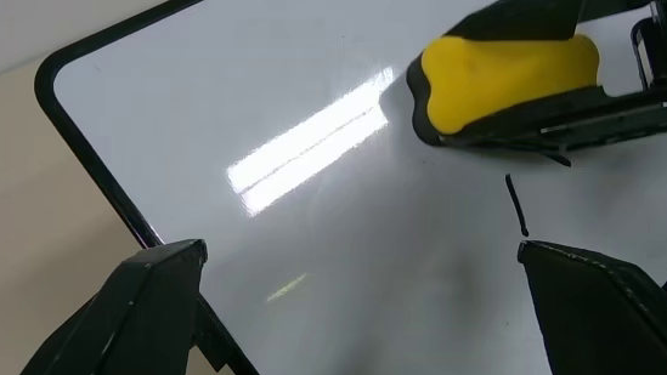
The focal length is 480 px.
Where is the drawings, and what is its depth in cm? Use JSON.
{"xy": [518, 204], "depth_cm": 15.9}
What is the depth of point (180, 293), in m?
0.087
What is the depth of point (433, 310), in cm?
14.1
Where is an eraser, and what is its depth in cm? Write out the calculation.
Position in the image: (508, 80)
Endpoints: (414, 100), (583, 36)
Size in the image = sqrt((583 - 414)^2 + (100 - 36)^2) = 181 px
Physical size ≈ 6.2 cm
Distance = focal length * physical size / size in the image = 480 * 6.2 / 181 = 16.4 cm
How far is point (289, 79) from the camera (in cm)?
14.9
